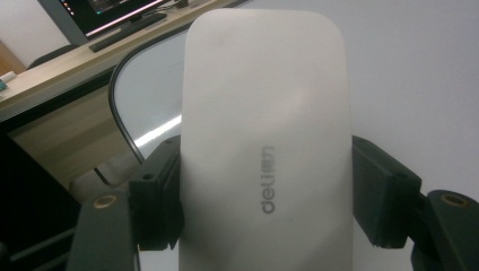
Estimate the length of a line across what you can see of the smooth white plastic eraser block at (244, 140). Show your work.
Real span ≈ 6.1 cm
Endpoints: (181, 140), (351, 140)
Apparent span = 351 - 181 = 170 px
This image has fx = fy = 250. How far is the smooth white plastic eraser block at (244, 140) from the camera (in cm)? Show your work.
Distance = focal length × real span / apparent span = 250 × 6.1 / 170 = 9.0 cm
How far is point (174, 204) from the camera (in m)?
0.079
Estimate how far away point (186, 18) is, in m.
1.247
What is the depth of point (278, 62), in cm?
9.2
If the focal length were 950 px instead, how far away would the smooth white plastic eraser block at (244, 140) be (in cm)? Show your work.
Distance = focal length × real span / apparent span = 950 × 6.1 / 170 = 34.1 cm
